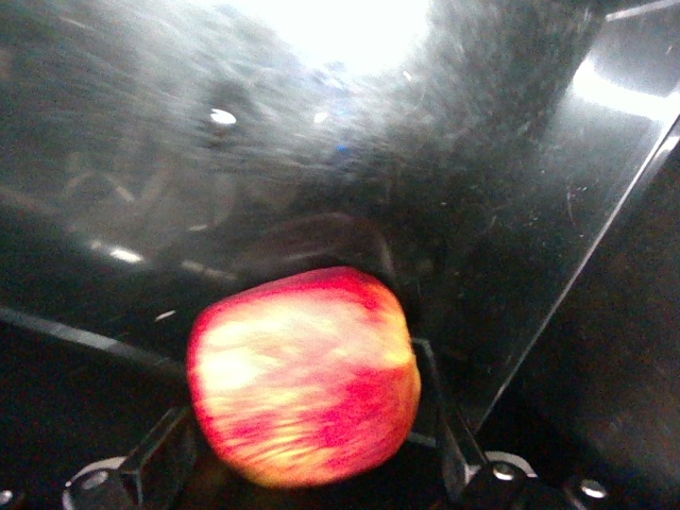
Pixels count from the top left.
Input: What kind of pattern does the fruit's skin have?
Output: Red and yellow streaks
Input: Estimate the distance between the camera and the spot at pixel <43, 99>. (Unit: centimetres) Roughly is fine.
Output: 15 centimeters
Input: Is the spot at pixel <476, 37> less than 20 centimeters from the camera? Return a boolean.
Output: true
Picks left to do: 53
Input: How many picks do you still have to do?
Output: I have 53 picks left to do.
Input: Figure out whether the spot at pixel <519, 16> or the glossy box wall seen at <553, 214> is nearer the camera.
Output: the spot at pixel <519, 16>
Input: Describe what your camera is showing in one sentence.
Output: A red and yellow apple sits at my gripper's dark fingers, in front of shiny black surfaces that reflect bright light.
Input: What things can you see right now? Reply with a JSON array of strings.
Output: ["apple", "shiny black surface", "gripper fingers"]
